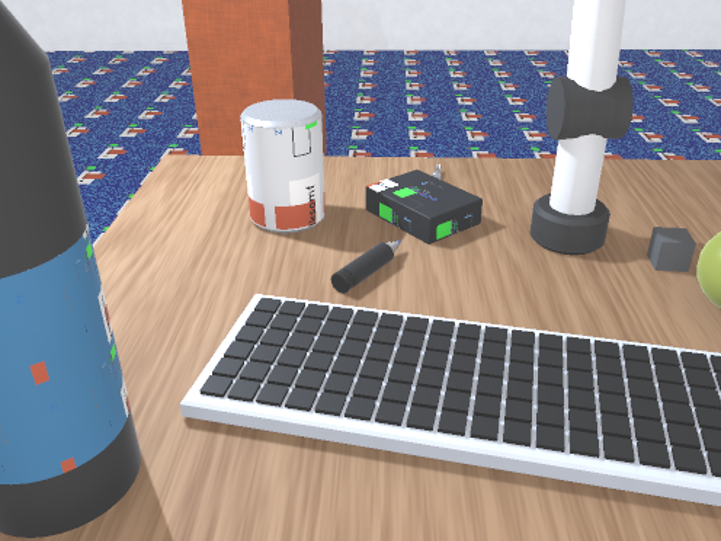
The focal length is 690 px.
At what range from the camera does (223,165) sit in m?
0.80

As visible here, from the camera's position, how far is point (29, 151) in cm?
28.0

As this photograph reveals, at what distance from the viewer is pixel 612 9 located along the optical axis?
528 millimetres

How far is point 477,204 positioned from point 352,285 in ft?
0.56

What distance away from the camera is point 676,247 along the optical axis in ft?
1.90

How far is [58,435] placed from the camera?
33.8cm

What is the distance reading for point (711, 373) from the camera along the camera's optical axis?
17.56 inches

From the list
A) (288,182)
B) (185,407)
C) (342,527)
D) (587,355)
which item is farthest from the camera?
(288,182)

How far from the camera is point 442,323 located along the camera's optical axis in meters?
0.50

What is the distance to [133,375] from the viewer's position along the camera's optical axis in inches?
18.73

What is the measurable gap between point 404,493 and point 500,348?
133 mm

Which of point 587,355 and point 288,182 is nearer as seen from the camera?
point 587,355

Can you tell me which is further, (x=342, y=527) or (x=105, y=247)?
(x=105, y=247)

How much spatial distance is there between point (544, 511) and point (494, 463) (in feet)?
0.12

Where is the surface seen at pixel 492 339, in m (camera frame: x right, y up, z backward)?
(0.092, -0.048, -0.480)

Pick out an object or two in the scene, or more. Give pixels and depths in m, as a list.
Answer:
- can [284,165]: 0.616 m
- marker [364,266]: 0.569 m
- box [423,205]: 0.642 m
- keyboard [534,403]: 0.427 m

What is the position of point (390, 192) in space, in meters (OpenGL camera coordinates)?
(0.029, 0.076, -0.667)

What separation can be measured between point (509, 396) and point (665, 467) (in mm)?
96
